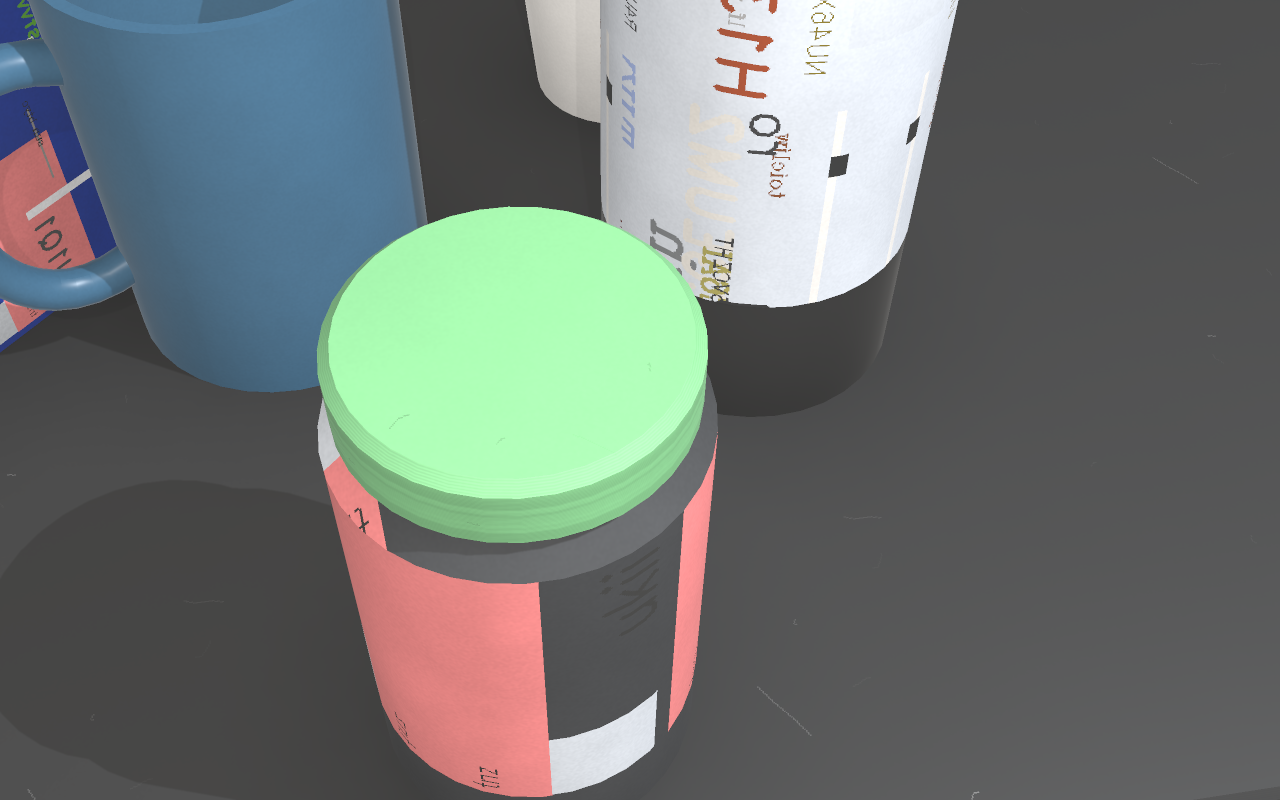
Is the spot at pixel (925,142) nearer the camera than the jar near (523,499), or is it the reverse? jar near (523,499)
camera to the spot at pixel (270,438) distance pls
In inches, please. 14.0
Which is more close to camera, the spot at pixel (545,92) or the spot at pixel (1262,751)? spot at pixel (1262,751)
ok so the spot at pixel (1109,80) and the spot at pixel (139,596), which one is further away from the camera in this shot spot at pixel (1109,80)
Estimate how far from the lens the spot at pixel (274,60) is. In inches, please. 11.5
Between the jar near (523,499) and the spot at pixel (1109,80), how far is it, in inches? 12.5
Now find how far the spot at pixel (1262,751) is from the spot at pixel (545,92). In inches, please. 10.6
